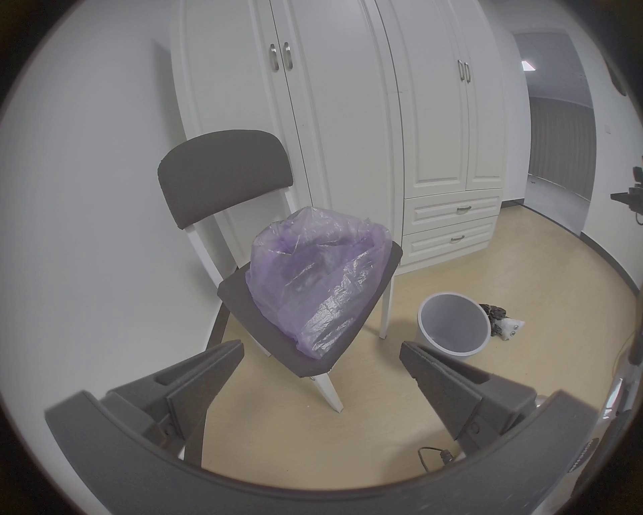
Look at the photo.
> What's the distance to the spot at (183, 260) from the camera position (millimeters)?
about 645 mm
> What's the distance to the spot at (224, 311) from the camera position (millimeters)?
about 873 mm
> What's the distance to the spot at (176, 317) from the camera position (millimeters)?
about 527 mm
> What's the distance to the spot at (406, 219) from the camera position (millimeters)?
about 746 mm
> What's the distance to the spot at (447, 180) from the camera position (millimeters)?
about 667 mm
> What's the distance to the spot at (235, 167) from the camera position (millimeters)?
about 400 mm
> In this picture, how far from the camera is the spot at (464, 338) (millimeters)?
about 460 mm
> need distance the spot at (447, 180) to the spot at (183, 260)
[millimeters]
about 1273 mm
